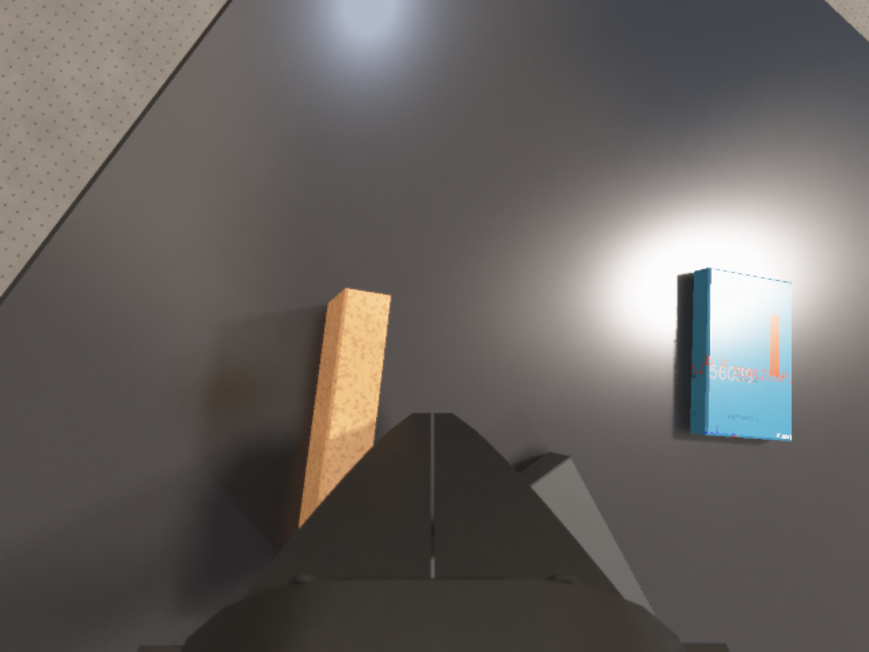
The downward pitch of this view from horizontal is 71 degrees.
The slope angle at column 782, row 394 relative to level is 0 degrees.
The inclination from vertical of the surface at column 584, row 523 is 90 degrees.
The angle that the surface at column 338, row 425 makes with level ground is 1 degree.
